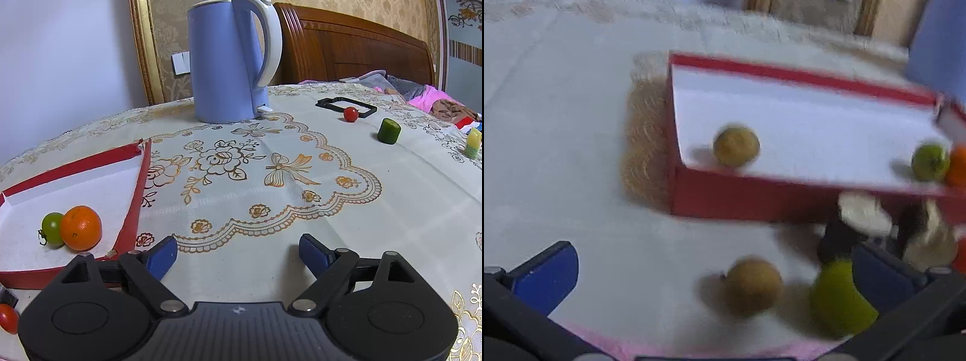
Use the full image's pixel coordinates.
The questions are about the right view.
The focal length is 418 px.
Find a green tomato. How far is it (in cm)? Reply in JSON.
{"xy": [930, 160], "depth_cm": 30.0}
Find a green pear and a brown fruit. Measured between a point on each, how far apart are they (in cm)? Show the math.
Green pear: pixel (838, 299), depth ≈ 16.4 cm
Brown fruit: pixel (736, 145), depth ≈ 26.9 cm
Offset in the image plane ≈ 7.7 cm
Depth offset = 26.9 - 16.4 = 10.5 cm
Distance = √(offset in the image plane² + depth offset²) = √(7.7² + 10.5²) = 13.0 cm
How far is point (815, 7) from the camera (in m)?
1.041
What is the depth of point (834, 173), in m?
0.299
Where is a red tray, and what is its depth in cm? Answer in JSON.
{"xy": [765, 195], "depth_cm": 22.3}
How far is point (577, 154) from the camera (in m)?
0.263
